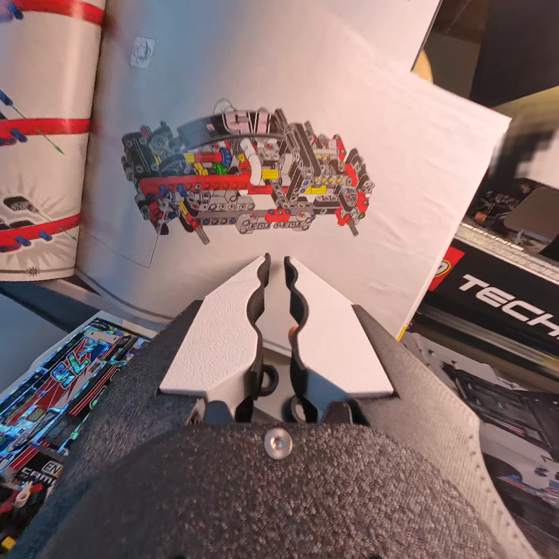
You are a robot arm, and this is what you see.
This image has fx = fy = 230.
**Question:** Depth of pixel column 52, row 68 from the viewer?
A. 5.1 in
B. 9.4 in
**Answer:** A.

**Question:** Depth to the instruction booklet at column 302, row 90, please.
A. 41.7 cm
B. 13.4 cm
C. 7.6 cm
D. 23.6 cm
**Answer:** B.

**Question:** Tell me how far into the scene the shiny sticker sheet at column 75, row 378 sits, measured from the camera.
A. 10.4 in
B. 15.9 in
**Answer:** A.

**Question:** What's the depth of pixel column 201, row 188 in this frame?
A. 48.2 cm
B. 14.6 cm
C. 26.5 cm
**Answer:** B.

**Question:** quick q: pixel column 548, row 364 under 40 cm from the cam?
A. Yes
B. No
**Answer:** A.

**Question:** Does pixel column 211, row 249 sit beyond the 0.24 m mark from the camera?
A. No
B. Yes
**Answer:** A.

